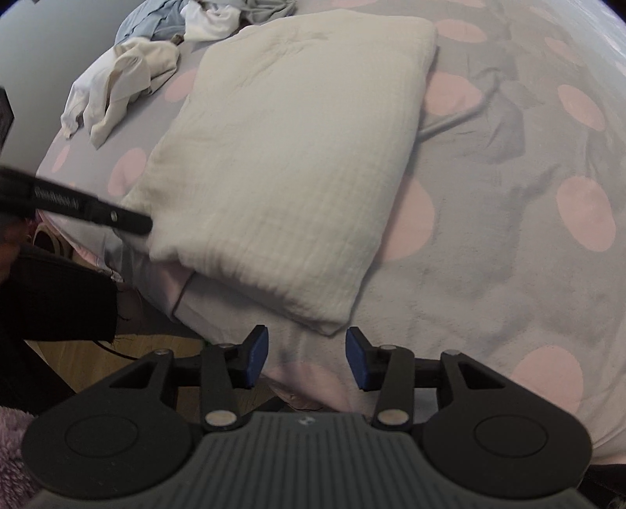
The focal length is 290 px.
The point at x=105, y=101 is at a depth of 31.4cm.
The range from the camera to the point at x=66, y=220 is 34.1cm.
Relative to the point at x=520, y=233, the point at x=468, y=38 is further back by 6.8cm.
